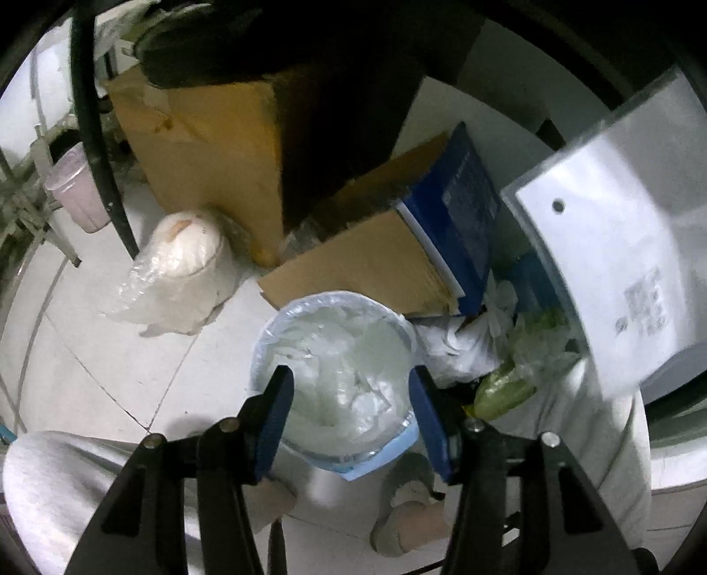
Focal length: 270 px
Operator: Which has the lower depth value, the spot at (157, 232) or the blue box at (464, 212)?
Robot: The blue box at (464, 212)
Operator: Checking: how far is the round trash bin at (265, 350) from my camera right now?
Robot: 13.3 inches
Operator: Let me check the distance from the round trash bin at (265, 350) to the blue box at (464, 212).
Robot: 12.2 inches
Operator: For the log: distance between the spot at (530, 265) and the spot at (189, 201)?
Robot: 33.2 inches
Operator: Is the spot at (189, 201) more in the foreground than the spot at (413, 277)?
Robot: No
